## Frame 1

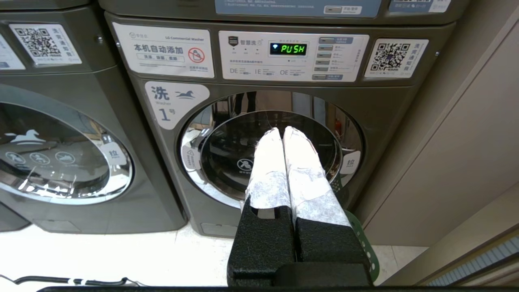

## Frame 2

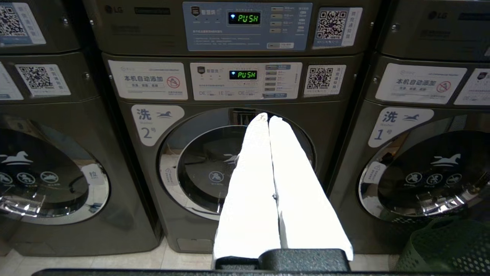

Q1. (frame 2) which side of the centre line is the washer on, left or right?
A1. right

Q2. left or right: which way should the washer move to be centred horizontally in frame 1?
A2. right

